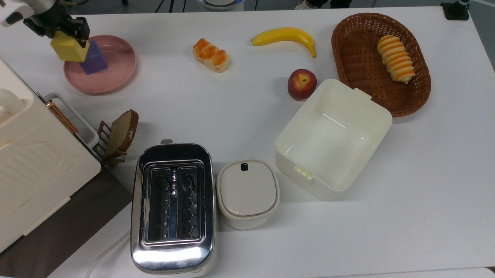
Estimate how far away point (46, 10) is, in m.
0.724
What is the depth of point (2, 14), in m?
0.673
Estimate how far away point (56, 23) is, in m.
0.760
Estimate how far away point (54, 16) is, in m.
0.743
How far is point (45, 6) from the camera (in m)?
0.702
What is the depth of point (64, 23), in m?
0.788
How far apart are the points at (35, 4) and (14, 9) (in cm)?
3.8
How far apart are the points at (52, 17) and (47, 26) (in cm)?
2.7
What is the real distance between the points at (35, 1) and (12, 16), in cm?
5.4
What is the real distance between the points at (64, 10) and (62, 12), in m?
0.012
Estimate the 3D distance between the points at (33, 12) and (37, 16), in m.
0.026
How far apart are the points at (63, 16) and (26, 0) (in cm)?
10.1
